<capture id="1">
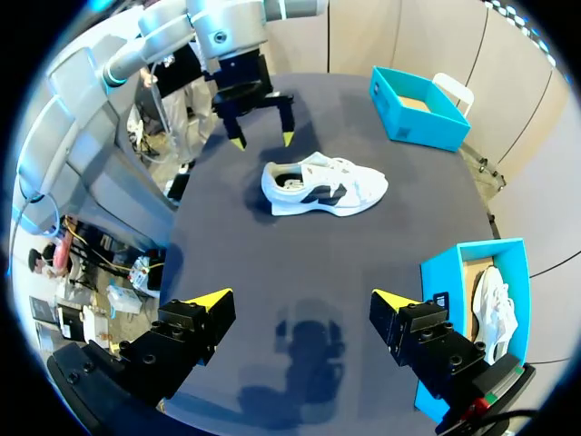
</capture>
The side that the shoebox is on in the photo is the right.
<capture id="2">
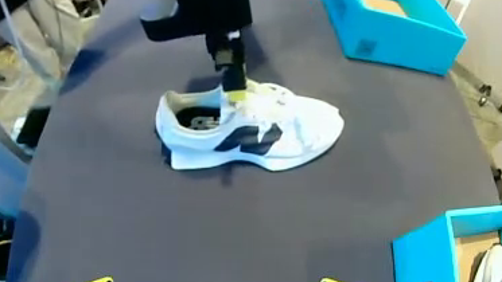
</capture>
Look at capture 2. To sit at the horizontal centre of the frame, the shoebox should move left.
